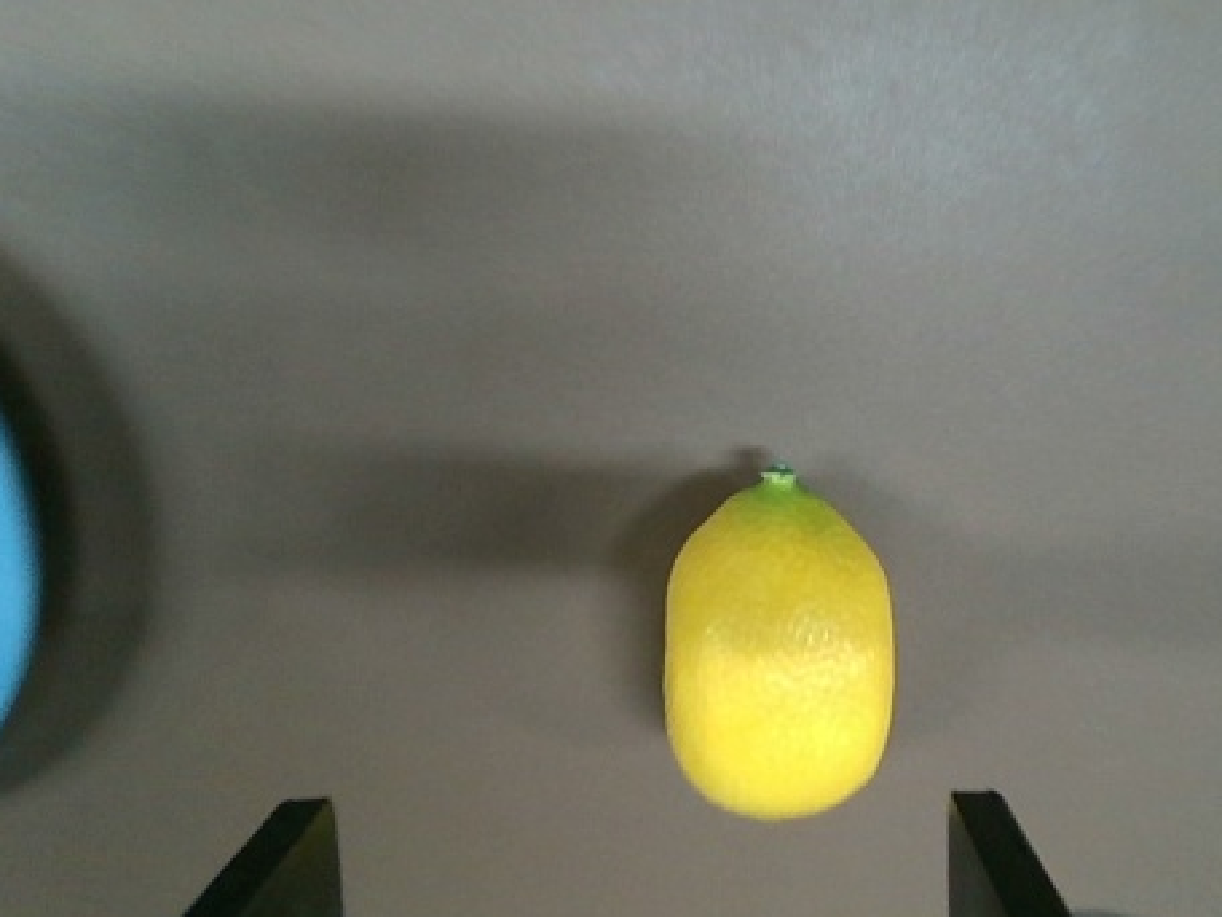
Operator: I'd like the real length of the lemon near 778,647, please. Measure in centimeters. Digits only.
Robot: 8.8
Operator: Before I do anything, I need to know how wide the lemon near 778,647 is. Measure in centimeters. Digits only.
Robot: 5.6
